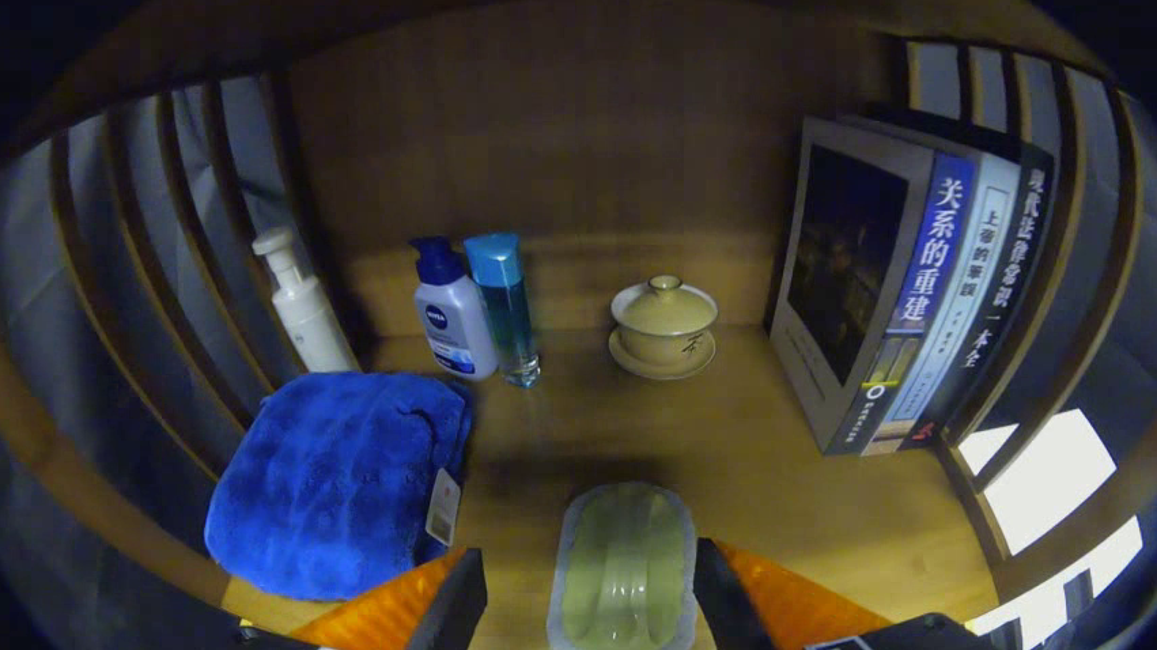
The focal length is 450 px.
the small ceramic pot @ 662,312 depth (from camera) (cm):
33.5
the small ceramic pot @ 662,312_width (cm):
7.6
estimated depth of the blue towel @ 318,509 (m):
0.221
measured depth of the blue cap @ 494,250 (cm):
28.5
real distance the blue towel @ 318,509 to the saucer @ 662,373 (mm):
281
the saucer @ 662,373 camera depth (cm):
36.3
